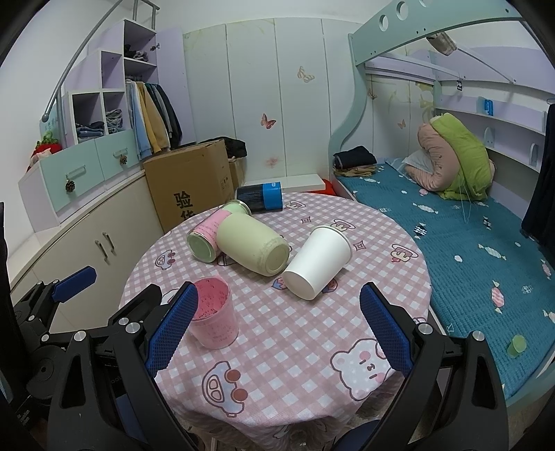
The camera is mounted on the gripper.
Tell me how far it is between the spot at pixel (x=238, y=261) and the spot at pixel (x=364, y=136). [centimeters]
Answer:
roughly 174.9 cm
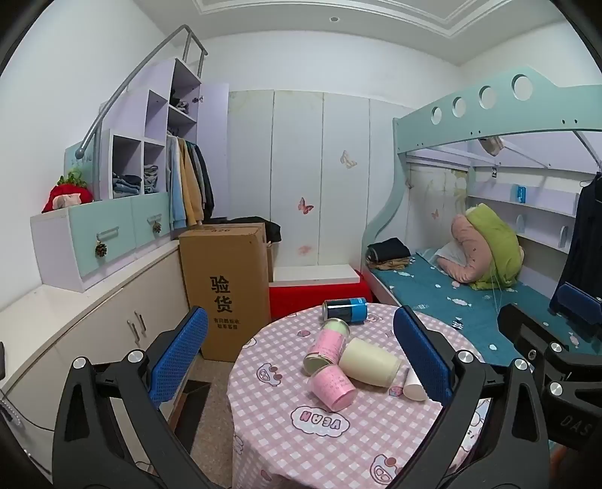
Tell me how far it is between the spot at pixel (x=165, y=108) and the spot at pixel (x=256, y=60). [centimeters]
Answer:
roughly 95.1 cm
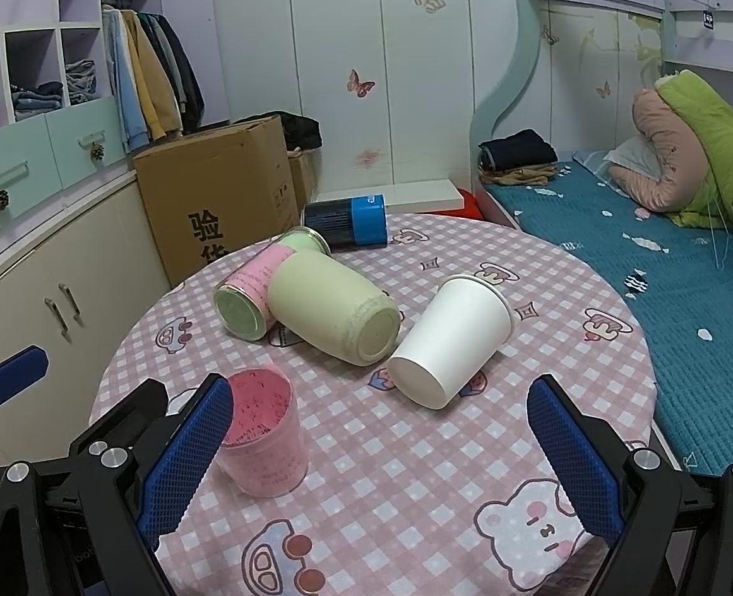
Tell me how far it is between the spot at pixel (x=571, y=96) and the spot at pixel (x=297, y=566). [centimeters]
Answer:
roughly 200.4 cm
